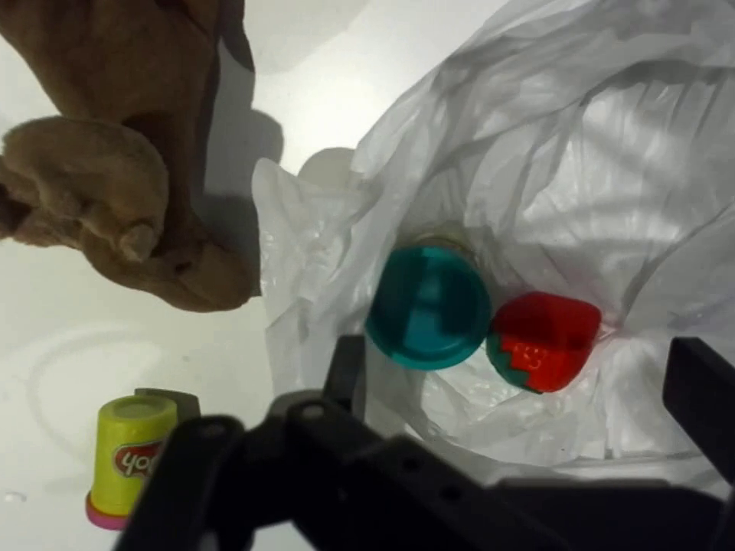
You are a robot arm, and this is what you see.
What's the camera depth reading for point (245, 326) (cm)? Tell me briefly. The camera is separated from point (245, 326) by 30.0 centimeters.
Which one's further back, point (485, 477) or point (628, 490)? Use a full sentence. Seen from the camera, of point (485, 477) and point (628, 490) the further one is point (485, 477).
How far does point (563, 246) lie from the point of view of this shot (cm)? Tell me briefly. The z-distance from the camera to point (563, 246) is 24.6 centimeters.
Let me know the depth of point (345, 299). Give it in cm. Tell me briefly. Point (345, 299) lies at roughly 19.6 centimeters from the camera.
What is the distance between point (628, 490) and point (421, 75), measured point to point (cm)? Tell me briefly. Point (628, 490) and point (421, 75) are 19.7 centimeters apart.
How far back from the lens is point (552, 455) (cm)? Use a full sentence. From the look of it, point (552, 455) is 26.5 centimeters from the camera.
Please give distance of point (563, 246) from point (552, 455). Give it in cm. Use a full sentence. The vector from point (563, 246) to point (552, 455) has a length of 10.2 centimeters.
